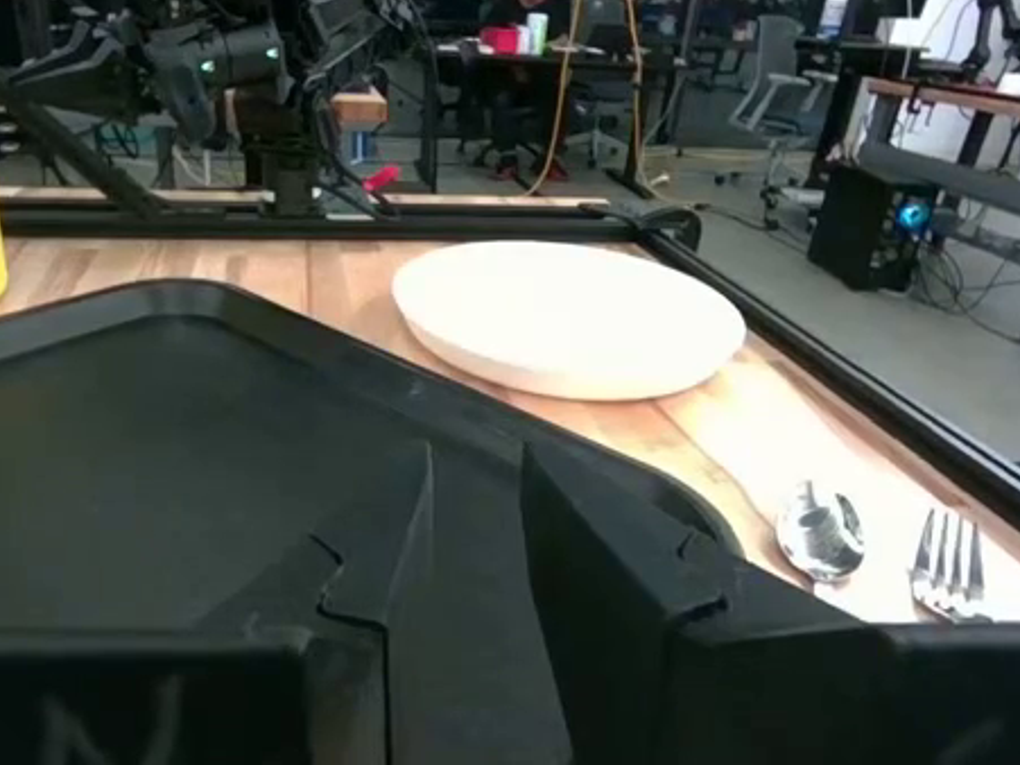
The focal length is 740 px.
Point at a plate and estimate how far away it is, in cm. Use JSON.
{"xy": [573, 322], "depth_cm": 57.5}
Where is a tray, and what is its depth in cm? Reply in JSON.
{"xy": [41, 471], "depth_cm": 37.4}
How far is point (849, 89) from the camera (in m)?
3.566
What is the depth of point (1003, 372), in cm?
246.7
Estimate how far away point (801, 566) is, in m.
0.332
